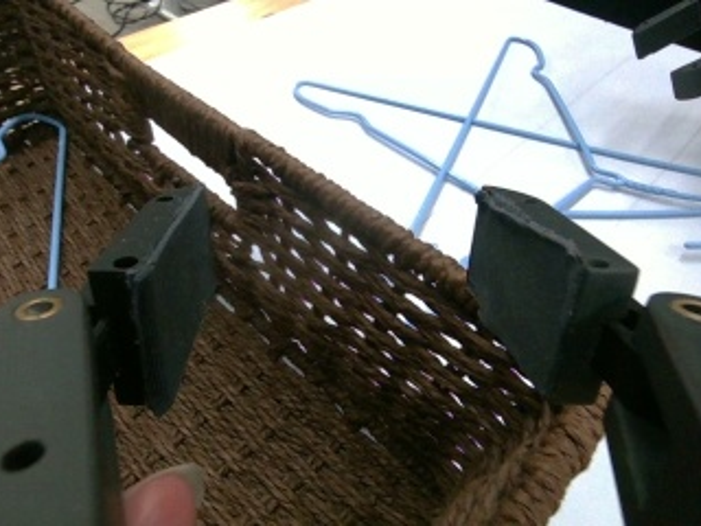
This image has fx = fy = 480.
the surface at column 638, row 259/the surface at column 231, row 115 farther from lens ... The surface at column 231, row 115.
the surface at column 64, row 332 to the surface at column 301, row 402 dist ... 172 millimetres.
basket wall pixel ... column 327, row 233
